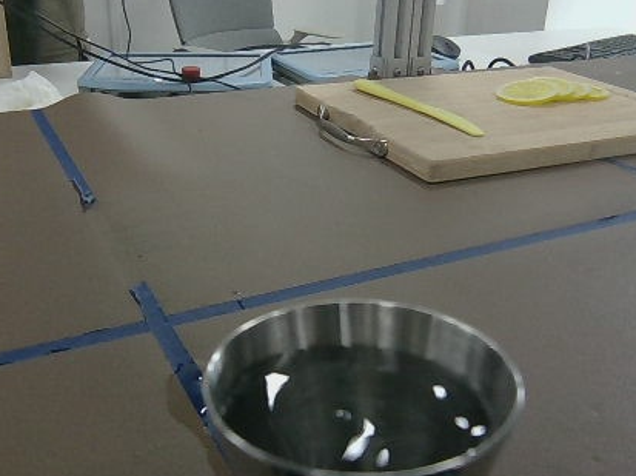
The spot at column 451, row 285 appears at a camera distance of 0.388 metres.
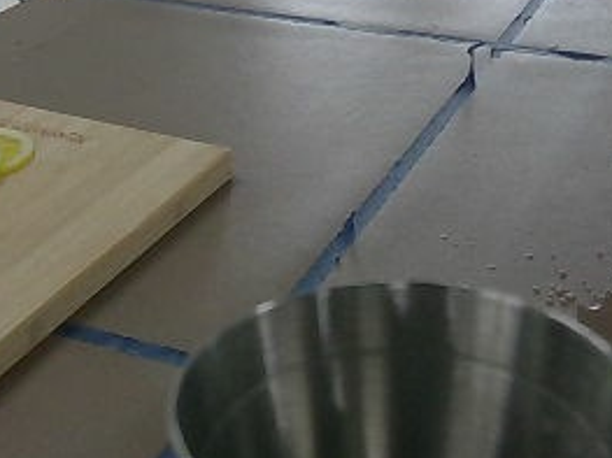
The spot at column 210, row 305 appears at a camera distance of 0.516 metres.
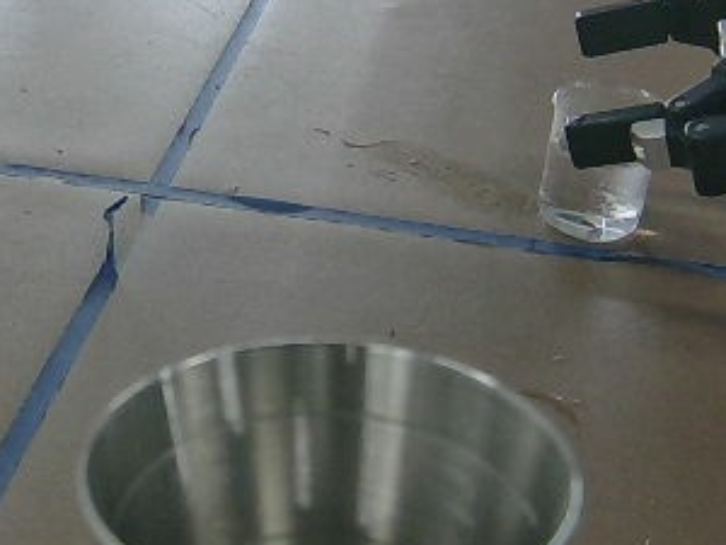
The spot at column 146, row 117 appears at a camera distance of 0.592 metres.
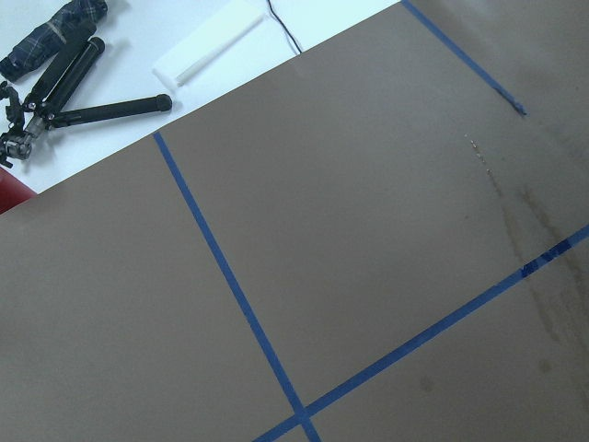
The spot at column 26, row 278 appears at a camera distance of 0.512 metres.
